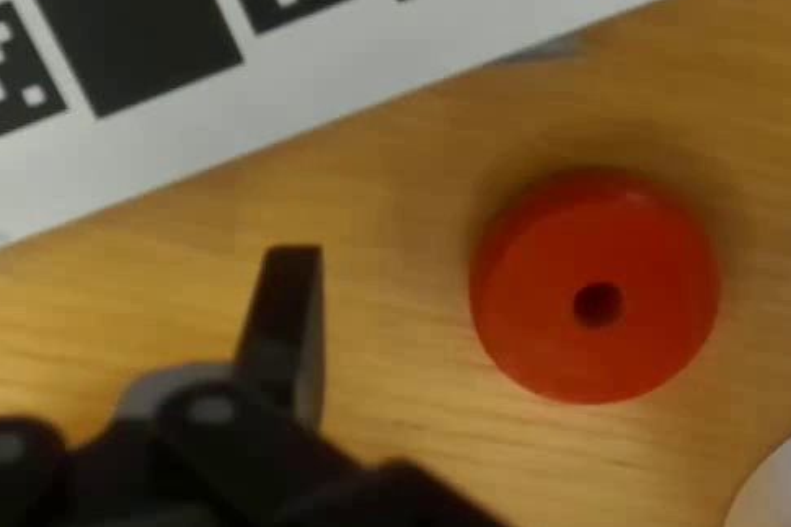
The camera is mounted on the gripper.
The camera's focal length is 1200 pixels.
1. How wide should I open the fingers to get around the orange token at (594, 286)? No need to be exact.
Roughly 4 centimetres.
2. Looking at this photo, what's the depth of the orange token at (594, 286)? No need to be exact.
Roughly 18 centimetres.
